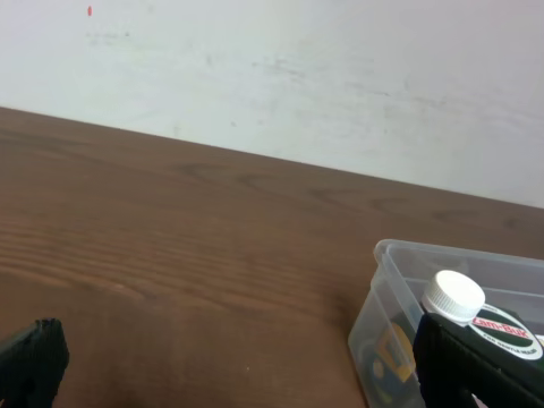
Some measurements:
With 300 mm more along my pointing direction, would I still be short of the box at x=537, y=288? (Y/N)
N
How far to the side of the end effector does the box lie? Roughly is fine.
262 mm to the right
